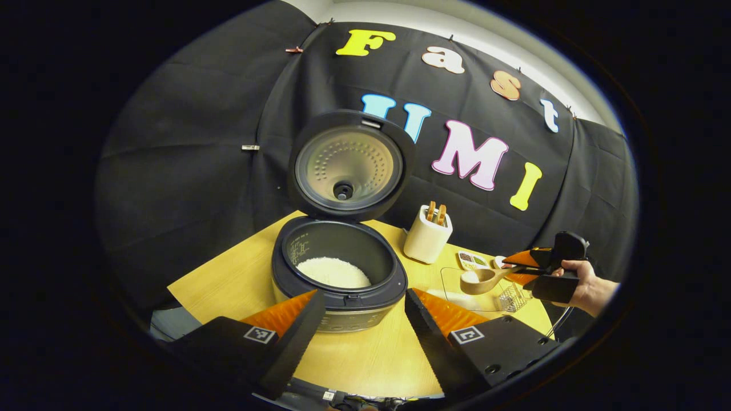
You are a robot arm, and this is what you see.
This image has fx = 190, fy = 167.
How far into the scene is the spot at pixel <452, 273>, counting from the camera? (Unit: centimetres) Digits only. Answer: 56.5
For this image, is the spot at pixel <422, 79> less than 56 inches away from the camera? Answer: yep
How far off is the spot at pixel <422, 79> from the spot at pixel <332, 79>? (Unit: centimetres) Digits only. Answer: 48.4
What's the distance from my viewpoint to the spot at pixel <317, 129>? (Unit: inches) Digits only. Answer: 10.5
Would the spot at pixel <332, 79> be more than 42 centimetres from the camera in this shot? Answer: yep
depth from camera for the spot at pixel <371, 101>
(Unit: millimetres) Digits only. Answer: 761
